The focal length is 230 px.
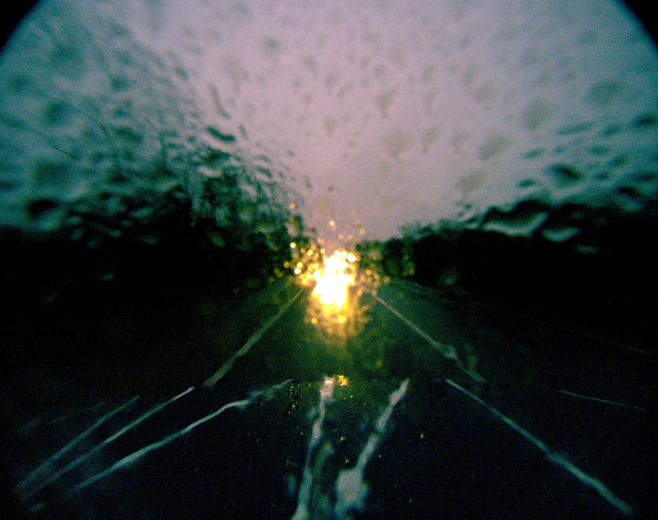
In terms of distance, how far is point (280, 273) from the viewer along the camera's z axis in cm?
2894

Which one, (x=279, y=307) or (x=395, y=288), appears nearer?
(x=279, y=307)

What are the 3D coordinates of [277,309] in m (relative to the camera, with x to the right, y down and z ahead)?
(-2.01, 1.77, 8.77)

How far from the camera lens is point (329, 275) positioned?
27591 mm

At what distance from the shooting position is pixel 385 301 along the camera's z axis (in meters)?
9.00

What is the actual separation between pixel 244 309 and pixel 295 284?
9.47 metres

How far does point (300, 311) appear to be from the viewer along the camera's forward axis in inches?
304

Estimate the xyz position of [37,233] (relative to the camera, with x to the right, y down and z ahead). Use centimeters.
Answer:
(-1300, -130, 1025)

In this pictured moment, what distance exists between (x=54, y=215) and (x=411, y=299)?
648 inches

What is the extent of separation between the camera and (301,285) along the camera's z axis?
56.1 ft

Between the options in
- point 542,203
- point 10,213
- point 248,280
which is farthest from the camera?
point 542,203

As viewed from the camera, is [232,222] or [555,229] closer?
[555,229]

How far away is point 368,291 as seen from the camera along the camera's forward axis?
39.3 ft

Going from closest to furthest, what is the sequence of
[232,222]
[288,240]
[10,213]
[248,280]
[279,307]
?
[279,307]
[10,213]
[248,280]
[232,222]
[288,240]

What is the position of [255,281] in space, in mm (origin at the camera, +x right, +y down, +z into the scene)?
(-6321, 1627, 19552)

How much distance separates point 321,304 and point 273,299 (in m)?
3.73

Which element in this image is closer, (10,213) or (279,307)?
(279,307)

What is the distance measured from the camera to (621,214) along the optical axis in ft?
53.5

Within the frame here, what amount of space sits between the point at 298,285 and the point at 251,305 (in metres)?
7.31

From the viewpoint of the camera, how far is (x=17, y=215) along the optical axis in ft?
32.5

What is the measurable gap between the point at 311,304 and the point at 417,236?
49.8 metres

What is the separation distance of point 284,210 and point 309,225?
2134 cm

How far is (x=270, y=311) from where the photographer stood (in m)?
8.58
